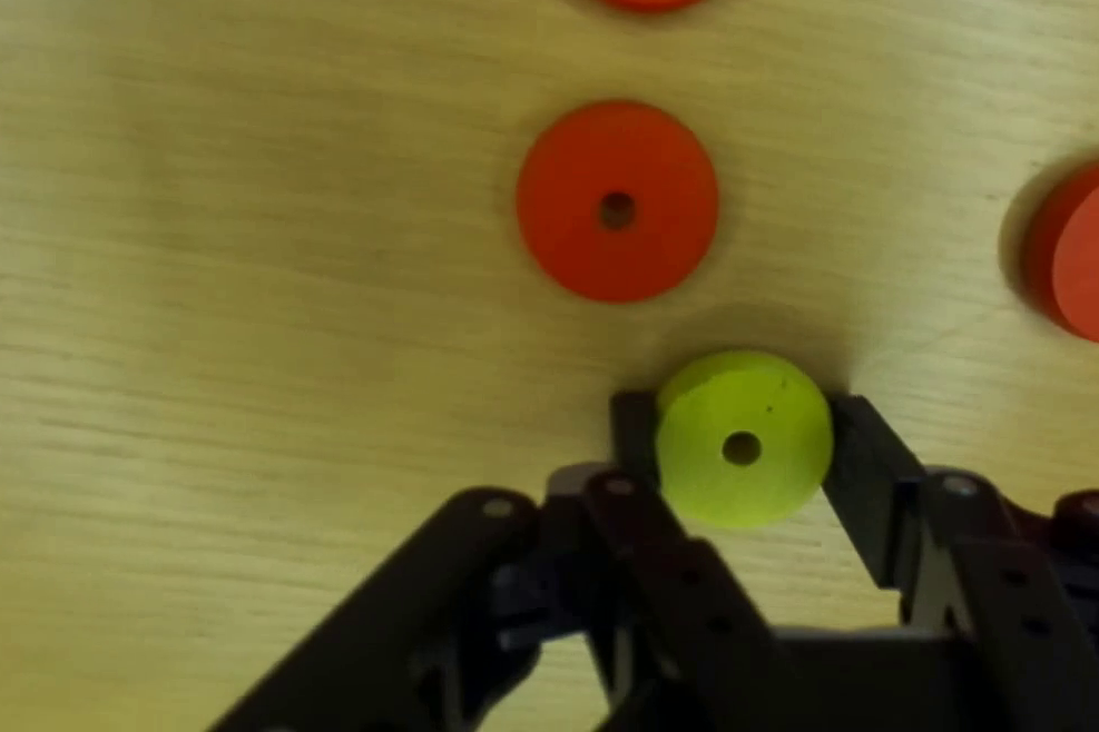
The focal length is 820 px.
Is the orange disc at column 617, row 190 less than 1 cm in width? no
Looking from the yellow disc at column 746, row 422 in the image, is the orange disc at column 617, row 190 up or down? up
